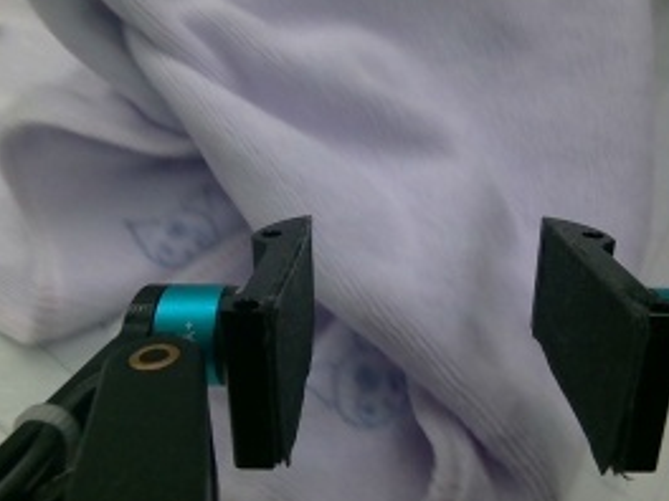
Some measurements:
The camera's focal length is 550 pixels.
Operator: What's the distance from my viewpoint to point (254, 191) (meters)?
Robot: 0.134 m.
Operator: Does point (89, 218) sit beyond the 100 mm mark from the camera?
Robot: Yep.
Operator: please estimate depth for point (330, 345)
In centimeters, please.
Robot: 14.1 cm.
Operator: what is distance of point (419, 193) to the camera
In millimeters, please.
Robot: 141 mm.
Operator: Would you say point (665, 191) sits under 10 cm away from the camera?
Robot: Nope.
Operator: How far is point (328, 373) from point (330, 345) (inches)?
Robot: 0.3 in.
